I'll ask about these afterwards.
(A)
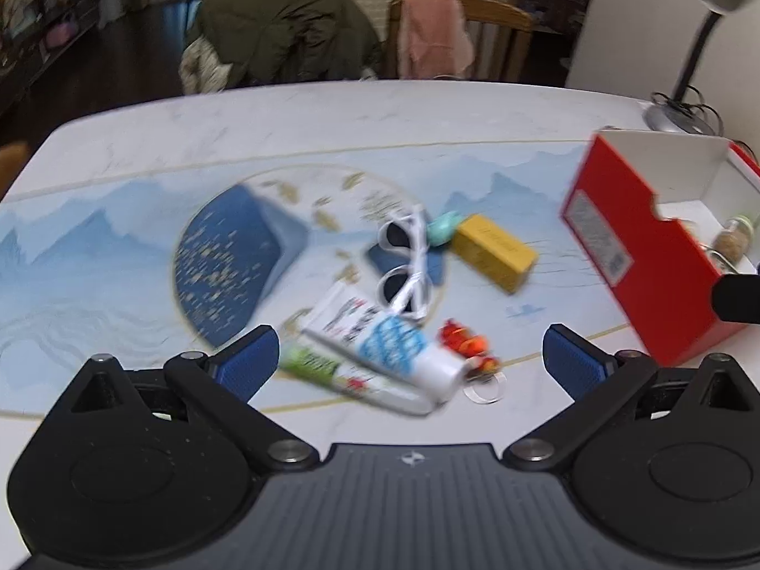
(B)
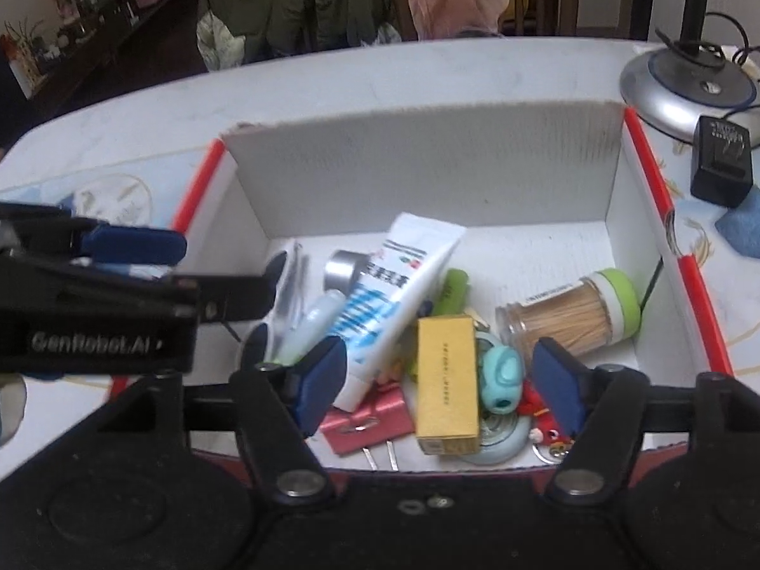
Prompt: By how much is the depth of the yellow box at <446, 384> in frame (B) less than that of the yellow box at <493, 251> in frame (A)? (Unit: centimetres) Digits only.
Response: 10.8

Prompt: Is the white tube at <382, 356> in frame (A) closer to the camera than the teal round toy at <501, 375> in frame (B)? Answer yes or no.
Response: No

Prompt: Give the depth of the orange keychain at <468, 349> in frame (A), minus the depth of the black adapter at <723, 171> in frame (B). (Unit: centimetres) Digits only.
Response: -5.0

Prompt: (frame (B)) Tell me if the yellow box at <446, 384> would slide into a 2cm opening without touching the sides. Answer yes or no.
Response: No

